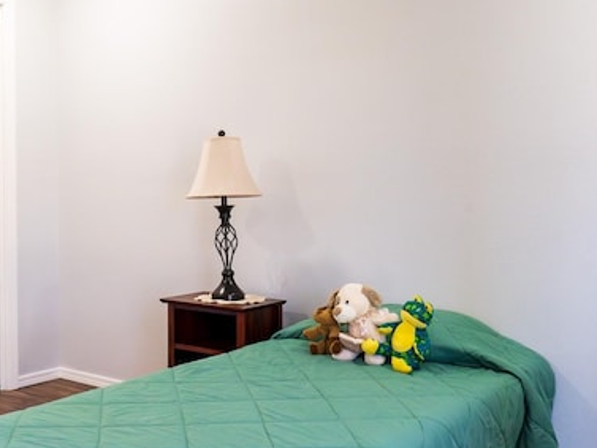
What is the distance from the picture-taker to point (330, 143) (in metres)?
3.28

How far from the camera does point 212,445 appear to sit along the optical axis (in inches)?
68.4

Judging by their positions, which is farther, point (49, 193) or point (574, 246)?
point (49, 193)

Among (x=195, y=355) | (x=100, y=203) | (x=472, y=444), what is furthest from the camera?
(x=100, y=203)

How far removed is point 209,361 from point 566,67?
1696 millimetres

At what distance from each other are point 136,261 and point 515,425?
2295 millimetres

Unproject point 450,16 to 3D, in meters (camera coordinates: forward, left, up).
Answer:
(2.97, -0.61, 0.84)

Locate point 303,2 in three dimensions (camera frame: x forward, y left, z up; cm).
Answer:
(335, -2, 104)

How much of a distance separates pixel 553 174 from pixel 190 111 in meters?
1.85

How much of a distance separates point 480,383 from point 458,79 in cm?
124

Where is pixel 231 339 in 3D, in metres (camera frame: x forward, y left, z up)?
(3.41, 0.32, -0.55)

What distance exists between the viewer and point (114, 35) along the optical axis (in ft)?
13.2

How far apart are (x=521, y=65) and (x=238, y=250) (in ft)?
5.19

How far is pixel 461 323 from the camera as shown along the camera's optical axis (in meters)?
2.79

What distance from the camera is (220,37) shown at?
362cm

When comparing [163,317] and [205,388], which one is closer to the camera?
[205,388]

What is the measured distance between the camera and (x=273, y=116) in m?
3.46

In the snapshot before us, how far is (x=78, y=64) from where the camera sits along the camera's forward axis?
4195 millimetres

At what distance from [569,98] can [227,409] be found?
66.9 inches

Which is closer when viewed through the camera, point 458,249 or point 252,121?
point 458,249

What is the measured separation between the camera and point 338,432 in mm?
1850

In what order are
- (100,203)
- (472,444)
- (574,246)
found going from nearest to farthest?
(472,444) → (574,246) → (100,203)

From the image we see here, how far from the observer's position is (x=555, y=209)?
2.77 m
